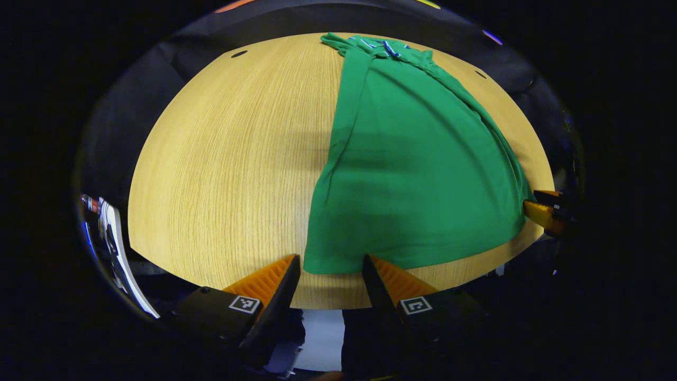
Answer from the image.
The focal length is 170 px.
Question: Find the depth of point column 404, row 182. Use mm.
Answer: 149 millimeters from the camera.

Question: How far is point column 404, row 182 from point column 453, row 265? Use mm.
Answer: Around 113 millimeters.

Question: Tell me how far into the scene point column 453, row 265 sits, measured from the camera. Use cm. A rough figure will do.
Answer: 13 centimeters.

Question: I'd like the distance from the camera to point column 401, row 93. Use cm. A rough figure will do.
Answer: Point column 401, row 93 sits about 18 centimeters away.

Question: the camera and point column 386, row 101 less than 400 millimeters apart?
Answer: yep

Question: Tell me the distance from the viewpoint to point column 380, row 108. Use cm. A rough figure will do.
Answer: About 17 centimeters.

